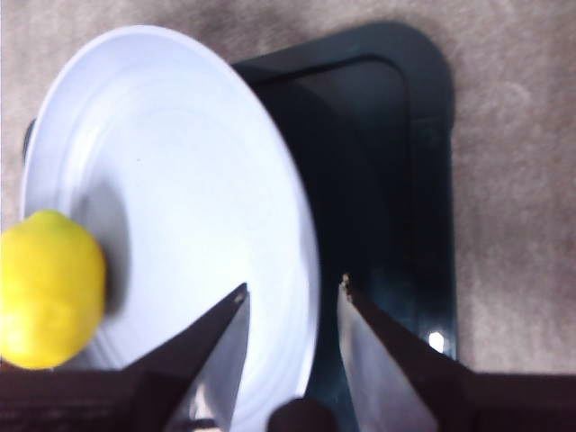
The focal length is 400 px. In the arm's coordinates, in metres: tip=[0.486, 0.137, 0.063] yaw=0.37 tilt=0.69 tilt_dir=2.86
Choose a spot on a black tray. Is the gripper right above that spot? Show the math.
Black tray: at (358, 99)
Going straight down, the gripper lands at: (307, 309)
Offset right in the picture ~ 0.007 m
Offset up in the picture ~ 0.071 m
Picture right, in the arm's axes = (cos(yaw), sin(yaw)) = (cos(0.37), sin(0.37)) = (0.932, 0.362)
Picture up, in the arm's axes = (-sin(yaw), cos(yaw)) = (-0.362, 0.932)
Move = offset right * picture right + offset up * picture up = 0.007 * (0.932, 0.362) + 0.071 * (-0.362, 0.932) = (-0.019, 0.069) m
Goal = tip + move = (0.486, 0.137) + (-0.019, 0.069) = (0.467, 0.206) m
Distance to move = sqrt((-0.019)**2 + 0.069**2) = 0.072 m
Lined up (within 0.02 m)? 0.072 >= 0.02, so no
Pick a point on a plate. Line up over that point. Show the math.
Plate: at (155, 148)
Going straight down, the gripper lands at: (307, 309)
Offset right in the picture ~ -0.093 m
Offset up in the picture ~ 0.062 m
Picture right, in the arm's axes = (cos(yaw), sin(yaw)) = (cos(0.37), sin(0.37)) = (0.932, 0.362)
Picture up, in the arm's axes = (-sin(yaw), cos(yaw)) = (-0.362, 0.932)
Move = offset right * picture right + offset up * picture up = -0.093 * (0.932, 0.362) + 0.062 * (-0.362, 0.932) = (-0.109, 0.024) m
Goal = tip + move = (0.486, 0.137) + (-0.109, 0.024) = (0.377, 0.161) m
Distance to move = sqrt((-0.109)**2 + 0.024**2) = 0.112 m
Lined up to begin with (within 0.02 m)? 0.112 >= 0.02, so no
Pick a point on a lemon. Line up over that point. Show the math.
Lemon: at (52, 260)
Going straight down, the gripper lands at: (307, 309)
Offset right in the picture ~ -0.125 m
Offset up in the picture ~ 0.010 m
Picture right, in the arm's axes = (cos(yaw), sin(yaw)) = (cos(0.37), sin(0.37)) = (0.932, 0.362)
Picture up, in the arm's axes = (-sin(yaw), cos(yaw)) = (-0.362, 0.932)
Move = offset right * picture right + offset up * picture up = -0.125 * (0.932, 0.362) + 0.010 * (-0.362, 0.932) = (-0.120, -0.036) m
Goal = tip + move = (0.486, 0.137) + (-0.120, -0.036) = (0.366, 0.101) m
Distance to move = sqrt((-0.120)**2 + (-0.036)**2) = 0.125 m
Lined up to begin with (within 0.02 m)? 0.125 >= 0.02, so no
